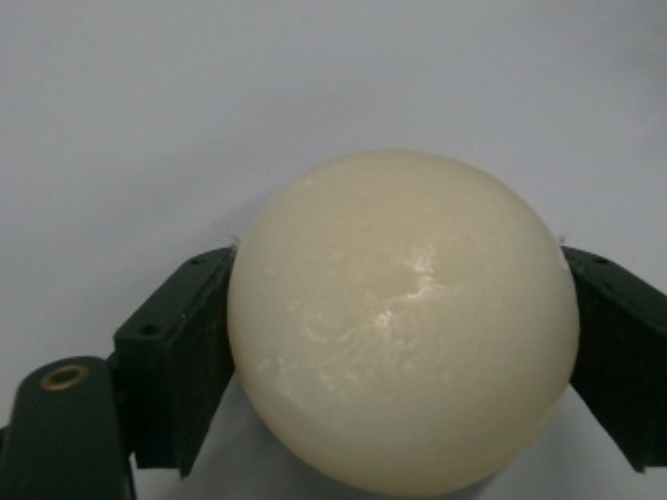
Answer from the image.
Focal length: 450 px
range to the cream-coloured ball @ (403,321):
7 cm
range to the spot at pixel (470,365):
7 cm
range to the spot at pixel (528,157):
14 cm
range to the spot at pixel (565,109):
15 cm
range to the spot at pixel (359,311):
7 cm
range to the spot at pixel (567,76):
16 cm
camera range to the spot at pixel (330,238):
8 cm
depth at the spot at pixel (284,394):
7 cm
